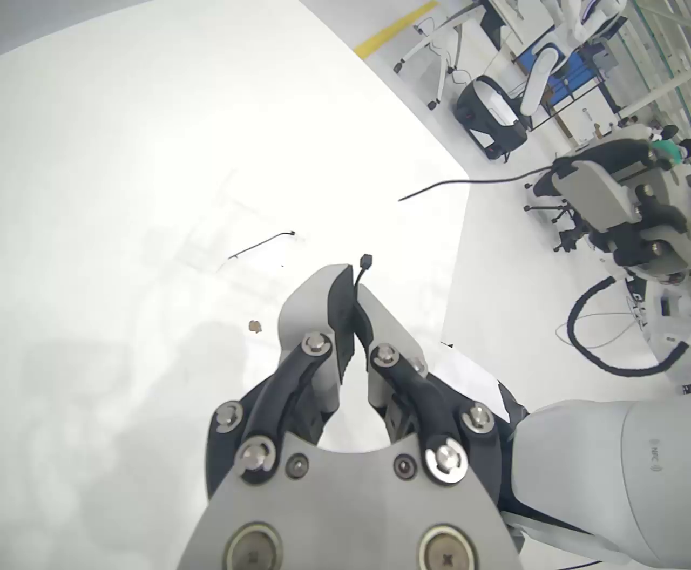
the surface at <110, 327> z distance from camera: 19.4 cm
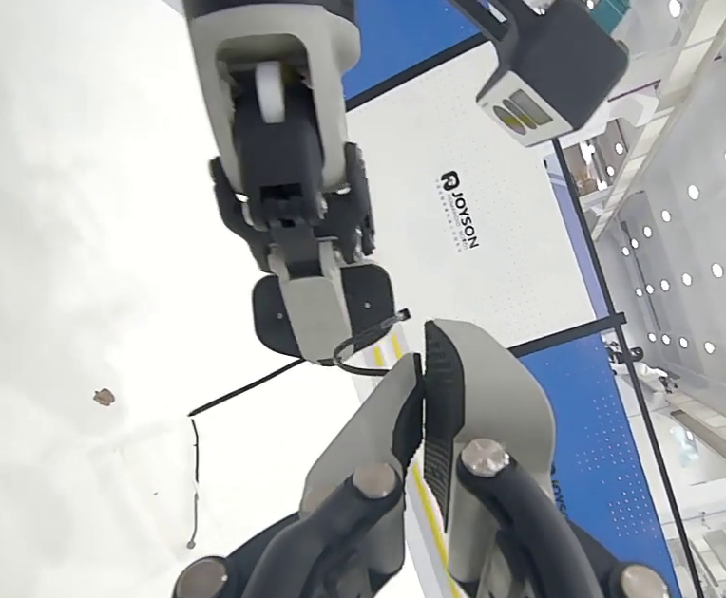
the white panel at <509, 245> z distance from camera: 195.5 cm
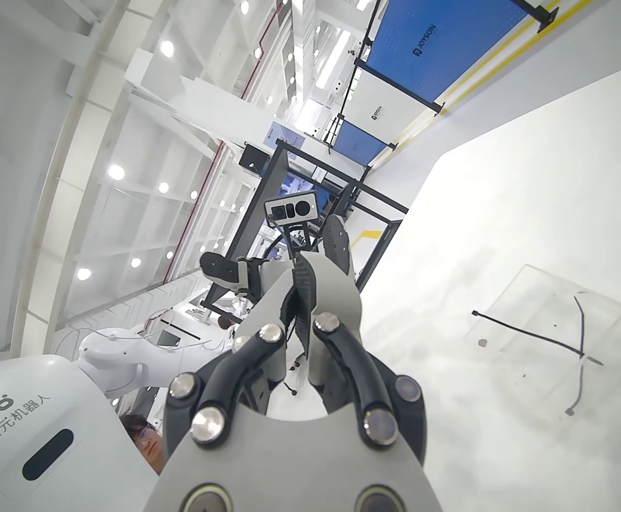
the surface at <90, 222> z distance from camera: 274.8 cm
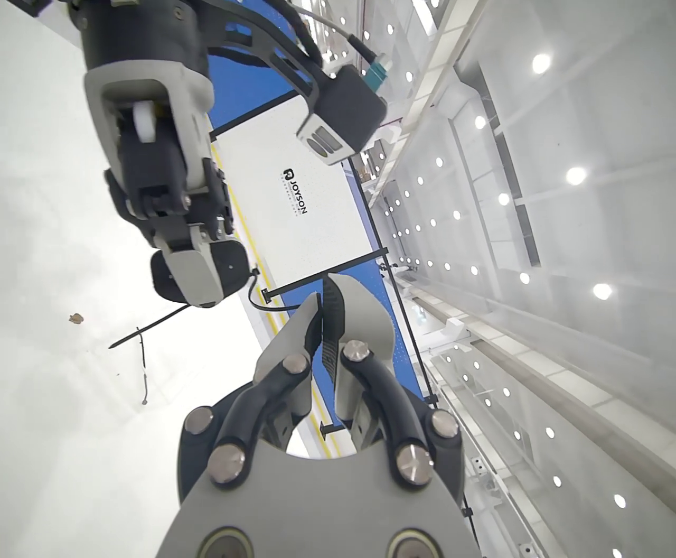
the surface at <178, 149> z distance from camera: 11.1 cm
